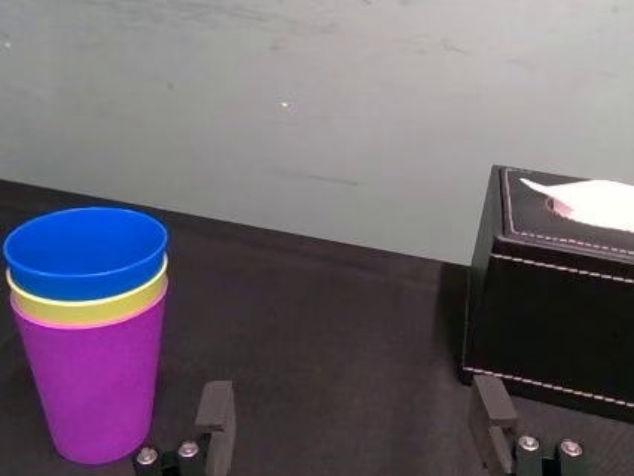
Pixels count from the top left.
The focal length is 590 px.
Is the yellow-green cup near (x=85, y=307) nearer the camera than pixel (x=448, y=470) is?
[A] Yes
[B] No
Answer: A
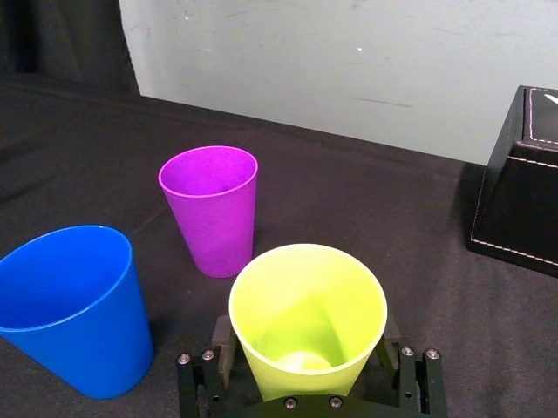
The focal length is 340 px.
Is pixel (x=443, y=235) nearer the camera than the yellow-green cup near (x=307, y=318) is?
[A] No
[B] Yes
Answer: A
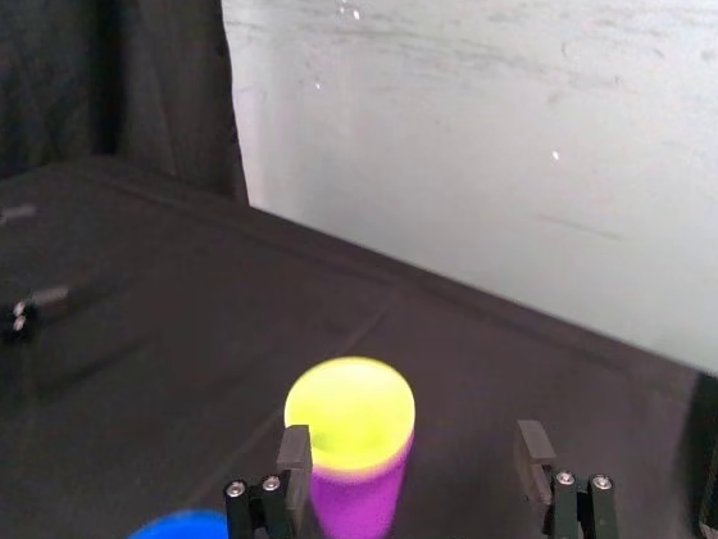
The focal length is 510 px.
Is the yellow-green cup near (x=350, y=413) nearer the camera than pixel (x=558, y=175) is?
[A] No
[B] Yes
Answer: B
